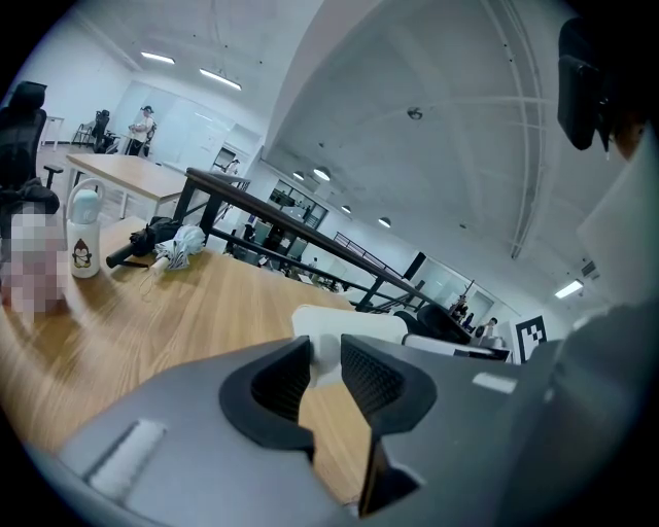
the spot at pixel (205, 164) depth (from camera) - 315cm.
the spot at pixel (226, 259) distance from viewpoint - 58cm.
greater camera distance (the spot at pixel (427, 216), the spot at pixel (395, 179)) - The spot at pixel (427, 216).
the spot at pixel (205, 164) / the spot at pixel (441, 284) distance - 820cm.
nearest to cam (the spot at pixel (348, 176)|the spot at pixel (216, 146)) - The spot at pixel (216, 146).
